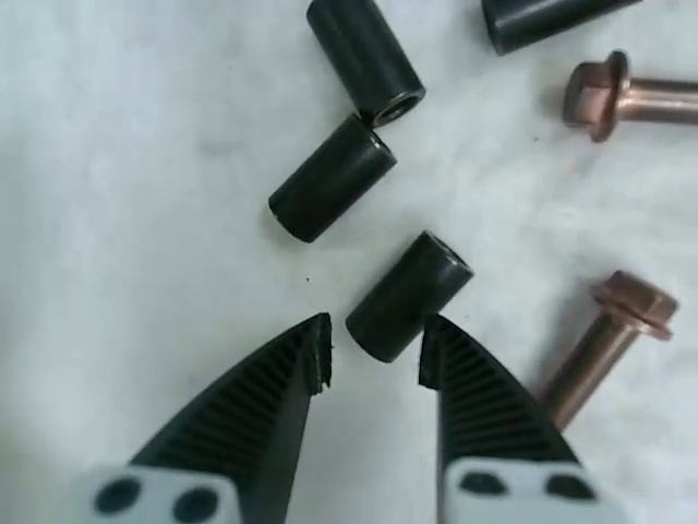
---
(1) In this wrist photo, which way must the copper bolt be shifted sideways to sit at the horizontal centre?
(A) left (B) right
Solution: A
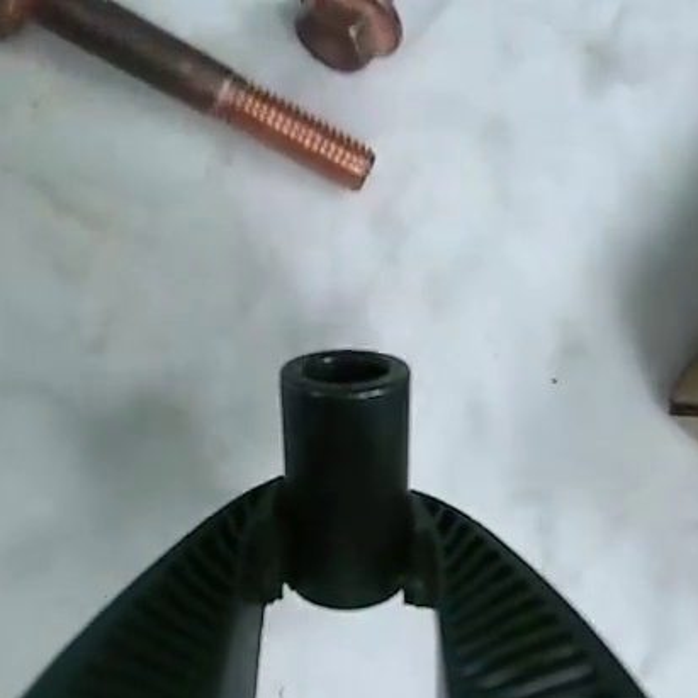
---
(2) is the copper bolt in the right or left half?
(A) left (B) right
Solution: A
